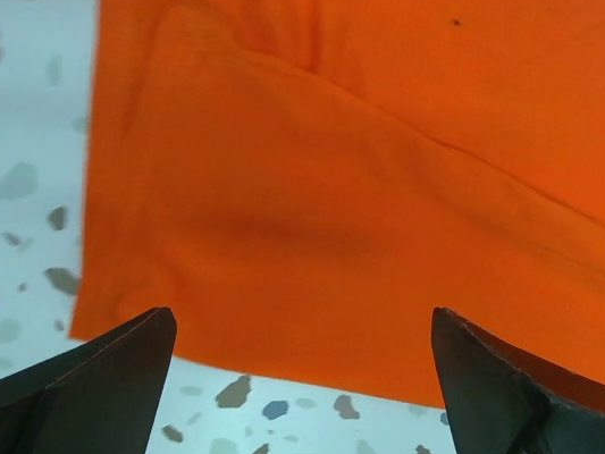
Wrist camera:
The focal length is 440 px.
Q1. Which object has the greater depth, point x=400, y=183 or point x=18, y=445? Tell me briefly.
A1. Point x=400, y=183 lies farther out.

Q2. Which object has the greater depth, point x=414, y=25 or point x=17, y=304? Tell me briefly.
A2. Point x=17, y=304 lies farther out.

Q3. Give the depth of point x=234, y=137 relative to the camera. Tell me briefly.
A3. About 210 millimetres.

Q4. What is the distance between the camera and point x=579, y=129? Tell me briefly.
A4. Roughly 210 millimetres.

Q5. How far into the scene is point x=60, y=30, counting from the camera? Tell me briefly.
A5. Close to 198 millimetres.

